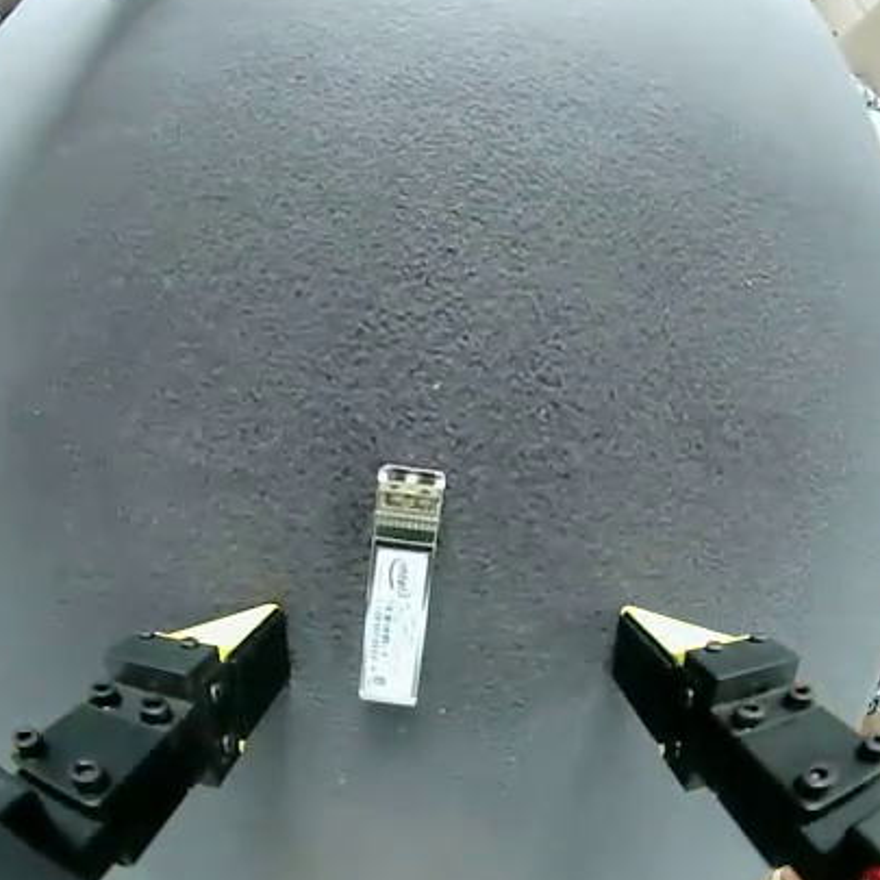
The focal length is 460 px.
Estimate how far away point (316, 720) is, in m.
0.098
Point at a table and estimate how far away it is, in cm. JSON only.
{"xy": [387, 177], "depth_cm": 10.4}
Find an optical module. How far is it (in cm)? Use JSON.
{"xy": [403, 616], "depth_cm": 9.4}
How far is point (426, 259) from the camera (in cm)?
10.4
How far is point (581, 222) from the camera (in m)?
0.106
